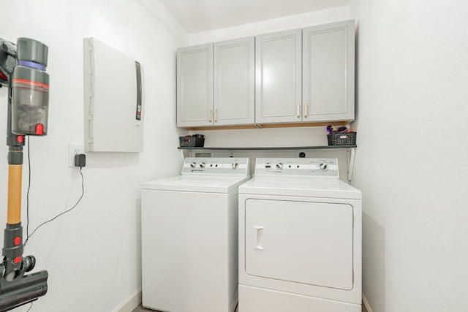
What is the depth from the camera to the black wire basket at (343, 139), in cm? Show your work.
Edge pixels: (327, 139), (356, 138)
Actual span across the view ≈ 26.6 cm
Span in the image = √((356 − 327)² + (139 − 138)²) = 29 px
Focal length ≈ 210 px
Depth = focal length × actual span ÷ span in the image = 210 × 26.6 ÷ 29 = 192.6 cm
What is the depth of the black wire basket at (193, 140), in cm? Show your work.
Edge pixels: (179, 140), (204, 140)
Actual span across the view ≈ 29.0 cm
Span in the image = 204 − 179 = 25 px
Depth = focal length × actual span ÷ span in the image = 210 × 29.0 ÷ 25 = 243.6 cm
